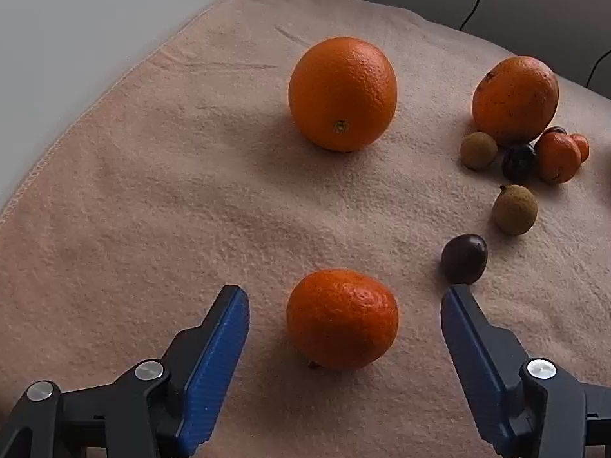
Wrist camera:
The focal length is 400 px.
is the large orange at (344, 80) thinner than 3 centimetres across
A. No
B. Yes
A. No
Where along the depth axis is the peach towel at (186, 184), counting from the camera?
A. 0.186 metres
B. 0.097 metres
A. 0.186 metres
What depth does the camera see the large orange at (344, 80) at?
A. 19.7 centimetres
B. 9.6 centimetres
A. 19.7 centimetres
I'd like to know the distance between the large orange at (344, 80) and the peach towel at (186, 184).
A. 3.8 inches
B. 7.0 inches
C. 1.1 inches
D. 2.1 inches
A. 3.8 inches
